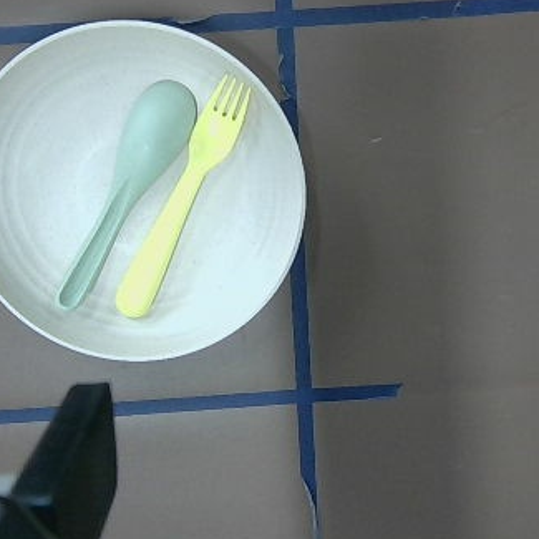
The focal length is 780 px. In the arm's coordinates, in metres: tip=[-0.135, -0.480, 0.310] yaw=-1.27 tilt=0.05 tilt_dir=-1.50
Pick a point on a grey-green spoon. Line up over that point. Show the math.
Grey-green spoon: pixel (160, 125)
Going straight down, the gripper lands at: (296, 170)
Gap right in the picture ≈ -0.077 m
Gap up in the picture ≈ 0.027 m
Picture right, in the arm's axes = (cos(yaw), sin(yaw)) = (cos(-1.27), sin(-1.27)) = (0.296, -0.955)
Picture up, in the arm's axes = (-sin(yaw), cos(yaw)) = (0.955, 0.296)
Move = gap right × picture right + gap up × picture up = -0.077 × (0.296, -0.955) + 0.027 × (0.955, 0.296) = (0.003, 0.082) m
Target = tip + move = (-0.135, -0.480) + (0.003, 0.082) = (-0.132, -0.398) m
Length of the move = √(0.003² + 0.082²) = 0.082 m
Lined up before the move (within 0.02 m)? 0.082 ≥ 0.02, so no
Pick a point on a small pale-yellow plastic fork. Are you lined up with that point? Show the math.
Small pale-yellow plastic fork: pixel (218, 128)
Going straight down, the gripper lands at: (296, 170)
Gap right in the picture ≈ -0.045 m
Gap up in the picture ≈ 0.024 m
Picture right, in the arm's axes = (cos(yaw), sin(yaw)) = (cos(-1.27), sin(-1.27)) = (0.296, -0.955)
Picture up, in the arm's axes = (-sin(yaw), cos(yaw)) = (0.955, 0.296)
Move = gap right × picture right + gap up × picture up = -0.045 × (0.296, -0.955) + 0.024 × (0.955, 0.296) = (0.010, 0.050) m
Target = tip + move = (-0.135, -0.480) + (0.010, 0.050) = (-0.125, -0.430) m
Length of the move = √(0.010² + 0.050²) = 0.051 m
Lined up (within 0.02 m)? 0.051 ≥ 0.02, so no
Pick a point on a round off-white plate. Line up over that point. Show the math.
Round off-white plate: pixel (37, 148)
Going straight down, the gripper lands at: (296, 170)
Gap right in the picture ≈ -0.152 m
Gap up in the picture ≈ 0.014 m
Picture right, in the arm's axes = (cos(yaw), sin(yaw)) = (cos(-1.27), sin(-1.27)) = (0.296, -0.955)
Picture up, in the arm's axes = (-sin(yaw), cos(yaw)) = (0.955, 0.296)
Move = gap right × picture right + gap up × picture up = -0.152 × (0.296, -0.955) + 0.014 × (0.955, 0.296) = (-0.032, 0.149) m
Target = tip + move = (-0.135, -0.480) + (-0.032, 0.149) = (-0.167, -0.331) m
Length of the move = √((-0.032)² + 0.149²) = 0.152 m
Lined up before the move (within 0.02 m)? 0.152 ≥ 0.02, so no
